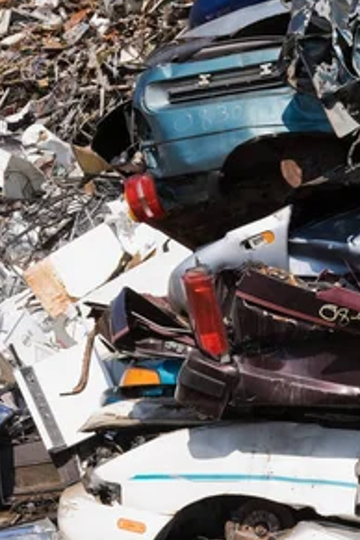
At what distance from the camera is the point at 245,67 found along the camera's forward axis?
467 centimetres

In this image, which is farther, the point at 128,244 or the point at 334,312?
the point at 128,244

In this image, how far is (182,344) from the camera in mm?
4779

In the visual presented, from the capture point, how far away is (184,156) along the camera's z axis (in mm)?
4773

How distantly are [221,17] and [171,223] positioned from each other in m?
1.13

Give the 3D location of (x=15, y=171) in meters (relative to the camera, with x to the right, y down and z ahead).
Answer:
(-1.94, -1.16, 10.92)

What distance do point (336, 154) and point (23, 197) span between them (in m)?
6.91

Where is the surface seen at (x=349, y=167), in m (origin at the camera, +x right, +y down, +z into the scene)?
(0.78, -0.47, 4.36)

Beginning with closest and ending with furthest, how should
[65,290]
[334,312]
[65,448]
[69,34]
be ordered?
[334,312], [65,448], [65,290], [69,34]

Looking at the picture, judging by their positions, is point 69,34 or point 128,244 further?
point 69,34

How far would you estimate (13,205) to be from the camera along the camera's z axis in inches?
439

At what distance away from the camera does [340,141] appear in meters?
4.58

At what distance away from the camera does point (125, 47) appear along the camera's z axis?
12.3 m

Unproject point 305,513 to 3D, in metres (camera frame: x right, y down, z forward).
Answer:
(0.61, 1.19, 4.49)

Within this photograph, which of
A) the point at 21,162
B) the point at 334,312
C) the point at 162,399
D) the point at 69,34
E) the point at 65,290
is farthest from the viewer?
the point at 69,34

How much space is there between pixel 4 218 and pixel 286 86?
7.06m

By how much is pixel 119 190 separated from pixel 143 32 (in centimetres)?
292

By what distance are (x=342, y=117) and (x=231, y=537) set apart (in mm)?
2066

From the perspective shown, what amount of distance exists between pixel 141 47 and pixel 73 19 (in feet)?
7.62

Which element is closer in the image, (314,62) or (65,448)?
(314,62)

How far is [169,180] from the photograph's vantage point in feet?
16.1

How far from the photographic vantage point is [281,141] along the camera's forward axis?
470 cm

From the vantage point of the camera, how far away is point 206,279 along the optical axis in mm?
4269
